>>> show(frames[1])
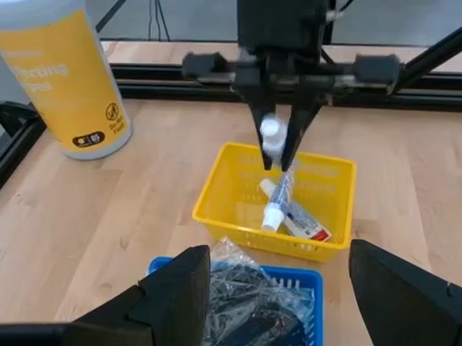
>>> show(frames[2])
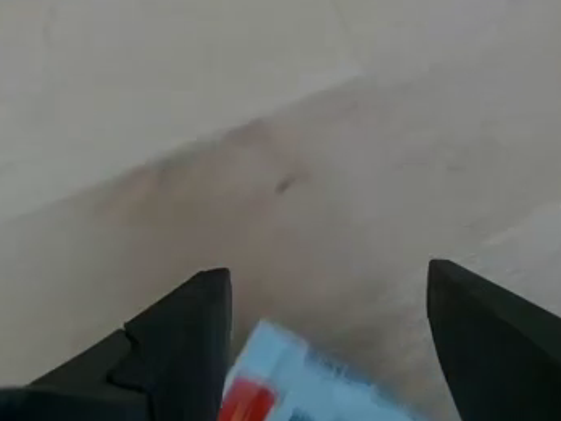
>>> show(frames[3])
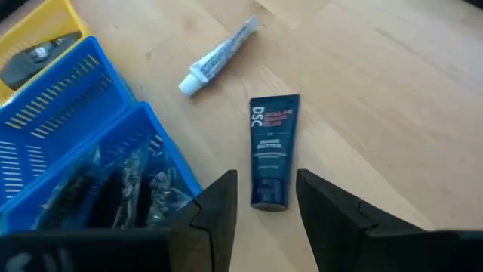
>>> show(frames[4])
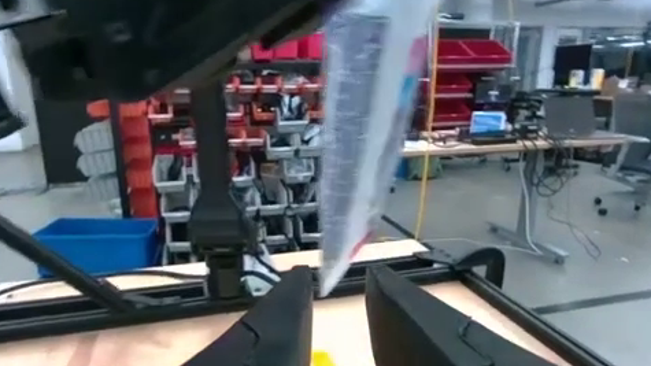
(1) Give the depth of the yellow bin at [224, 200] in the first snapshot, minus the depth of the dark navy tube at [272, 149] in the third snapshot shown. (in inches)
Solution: 8
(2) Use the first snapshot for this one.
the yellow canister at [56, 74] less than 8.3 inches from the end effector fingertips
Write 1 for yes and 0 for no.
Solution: 0
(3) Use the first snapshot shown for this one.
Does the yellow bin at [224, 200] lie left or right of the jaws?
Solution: left
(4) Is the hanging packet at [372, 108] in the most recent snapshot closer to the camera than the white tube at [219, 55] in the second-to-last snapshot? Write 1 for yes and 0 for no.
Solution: 1
